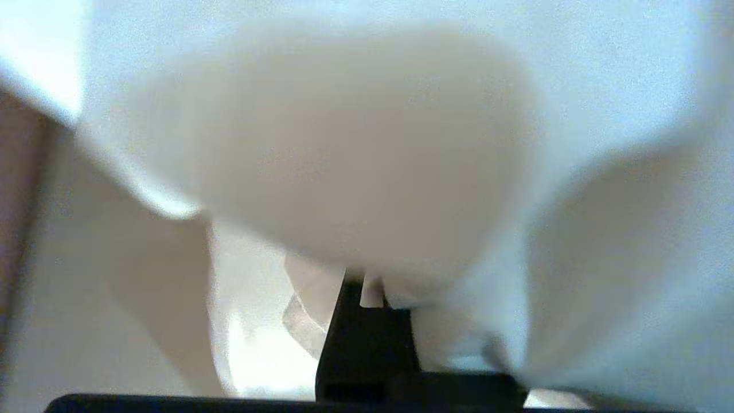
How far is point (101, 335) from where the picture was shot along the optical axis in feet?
0.698

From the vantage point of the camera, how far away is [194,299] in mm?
212

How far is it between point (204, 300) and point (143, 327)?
0.124 feet

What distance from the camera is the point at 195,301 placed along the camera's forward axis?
0.694ft

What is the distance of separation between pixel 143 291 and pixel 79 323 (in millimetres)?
44

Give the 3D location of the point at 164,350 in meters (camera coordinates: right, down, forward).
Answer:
(-0.115, 0.078, 0.210)

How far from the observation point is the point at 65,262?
22.1cm

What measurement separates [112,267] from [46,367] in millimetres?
72

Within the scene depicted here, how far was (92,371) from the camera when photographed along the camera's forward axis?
0.213 m

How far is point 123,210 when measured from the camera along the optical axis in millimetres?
222

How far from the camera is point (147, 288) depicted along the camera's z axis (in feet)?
0.695

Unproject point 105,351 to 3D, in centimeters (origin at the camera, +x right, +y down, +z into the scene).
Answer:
(-15.0, 8.0, 21.2)

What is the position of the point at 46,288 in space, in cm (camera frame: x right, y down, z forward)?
(-19.2, 4.6, 22.2)

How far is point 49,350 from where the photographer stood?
8.59 inches

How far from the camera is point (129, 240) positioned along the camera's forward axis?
0.712ft

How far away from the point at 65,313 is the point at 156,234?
7.2cm

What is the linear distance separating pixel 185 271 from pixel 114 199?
0.215ft
